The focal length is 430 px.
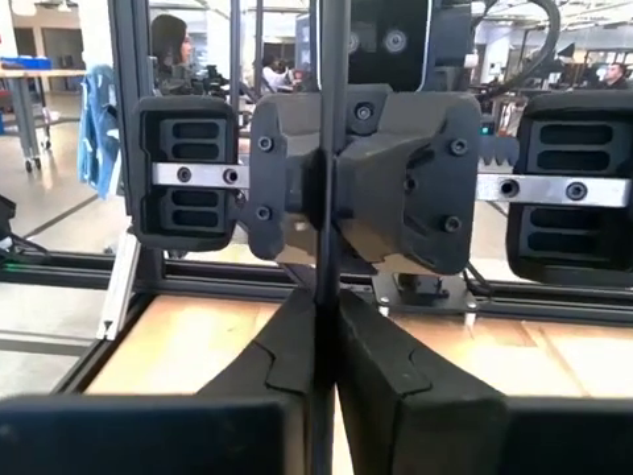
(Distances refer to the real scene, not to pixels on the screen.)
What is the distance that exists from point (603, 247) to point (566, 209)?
0.76 inches

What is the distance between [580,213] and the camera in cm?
15.8

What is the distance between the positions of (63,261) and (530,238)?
23.87 inches

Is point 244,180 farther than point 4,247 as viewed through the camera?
No

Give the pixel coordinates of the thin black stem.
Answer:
(329,145)

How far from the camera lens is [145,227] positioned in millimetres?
168

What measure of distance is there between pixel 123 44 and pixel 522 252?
457 millimetres

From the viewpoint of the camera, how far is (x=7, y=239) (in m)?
0.570

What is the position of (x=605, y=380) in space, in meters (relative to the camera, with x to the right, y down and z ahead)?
(0.295, 0.146, 0.458)

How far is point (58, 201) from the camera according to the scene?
10.696ft

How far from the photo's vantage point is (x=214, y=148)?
17.0cm

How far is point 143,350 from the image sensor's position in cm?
44.7

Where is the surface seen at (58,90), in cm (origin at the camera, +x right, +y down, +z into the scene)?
(-301.1, -171.9, 476.1)

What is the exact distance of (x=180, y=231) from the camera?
0.172m

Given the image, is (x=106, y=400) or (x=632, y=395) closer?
(x=106, y=400)

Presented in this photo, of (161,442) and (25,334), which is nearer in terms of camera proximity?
(161,442)

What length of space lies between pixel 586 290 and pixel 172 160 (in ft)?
2.039

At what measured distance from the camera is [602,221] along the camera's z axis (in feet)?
0.518
